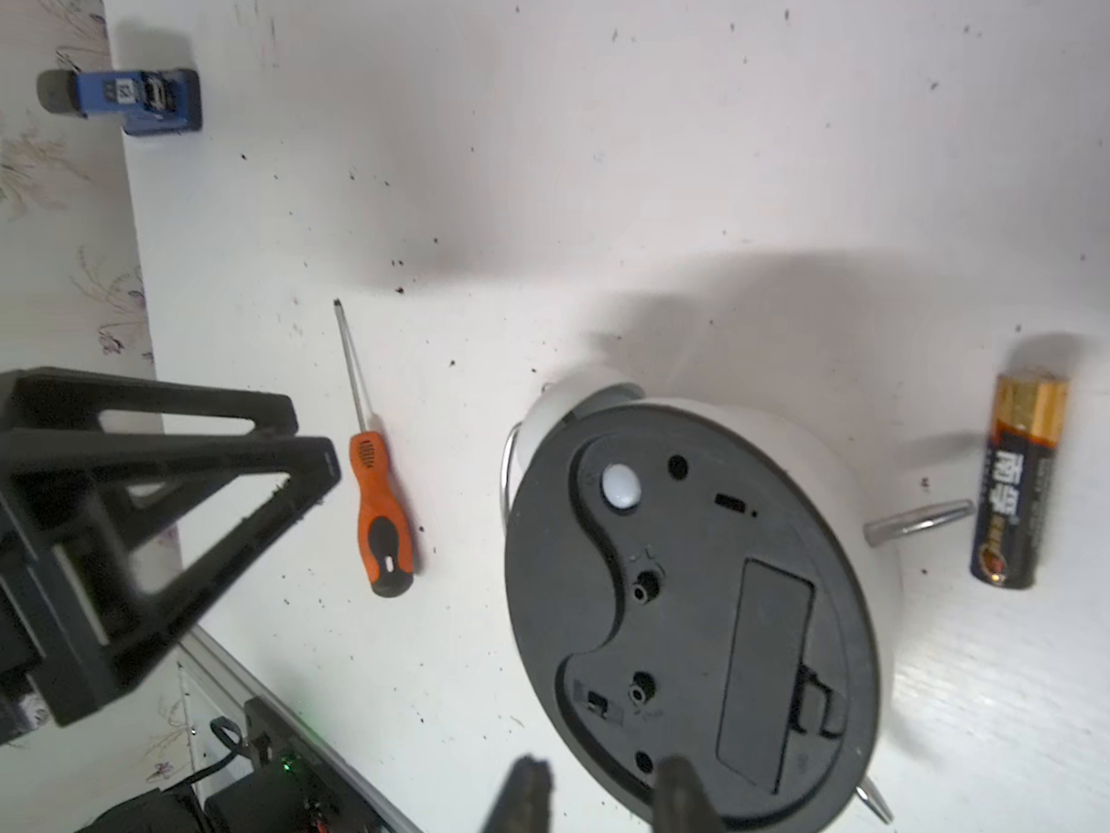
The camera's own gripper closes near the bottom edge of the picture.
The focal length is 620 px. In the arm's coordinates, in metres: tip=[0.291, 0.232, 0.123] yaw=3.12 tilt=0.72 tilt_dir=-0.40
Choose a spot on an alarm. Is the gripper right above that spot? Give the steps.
Alarm: pixel (694, 618)
Going straight down, the gripper lands at: (774, 615)
Error right in the picture ≈ -0.021 m
Error up in the picture ≈ -0.007 m
Picture right, in the arm's axes = (cos(yaw), sin(yaw)) = (cos(3.12), sin(3.12)) = (-1.000, 0.022)
Picture up, in the arm's axes = (-sin(yaw), cos(yaw)) = (-0.022, -1.000)
Move = error right × picture right + error up × picture up = -0.021 × (-1.000, 0.022) + (-0.007) × (-0.022, -1.000) = (0.021, 0.007) m
Goal = tip + move = (0.291, 0.232) + (0.021, 0.007) = (0.312, 0.239) m
Distance to move = √(0.021² + 0.007²) = 0.022 m
Lined up (within 0.02 m)? 0.022 ≥ 0.02, so no
